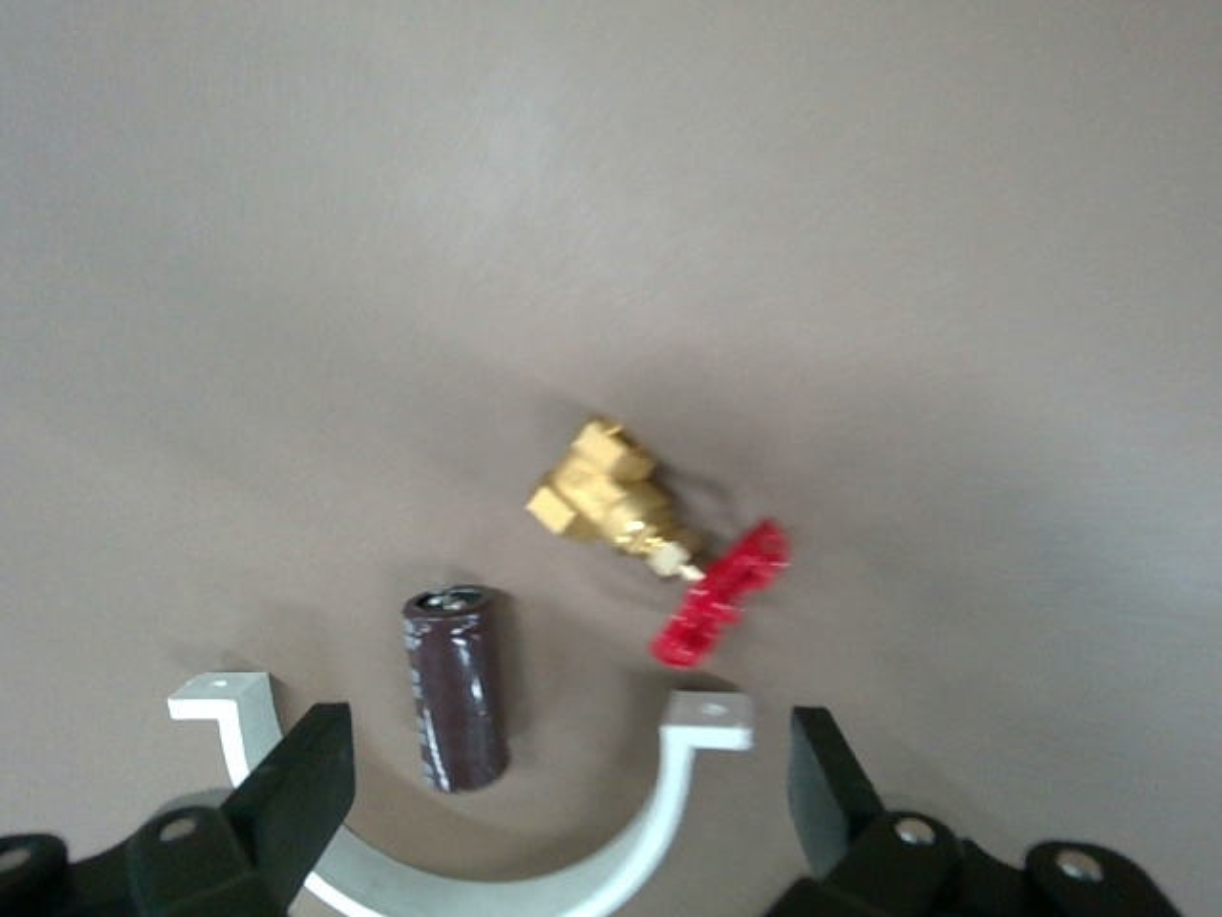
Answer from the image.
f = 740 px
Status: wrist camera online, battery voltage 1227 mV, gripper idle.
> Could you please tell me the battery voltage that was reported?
1227 mV
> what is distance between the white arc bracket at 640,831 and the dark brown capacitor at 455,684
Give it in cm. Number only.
7.8
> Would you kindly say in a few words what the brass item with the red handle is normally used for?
Controlling fluid flow
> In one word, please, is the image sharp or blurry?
Blurry
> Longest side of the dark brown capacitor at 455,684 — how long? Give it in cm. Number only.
6.6
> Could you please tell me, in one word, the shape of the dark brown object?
Cylindrical
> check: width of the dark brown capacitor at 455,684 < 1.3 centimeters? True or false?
False
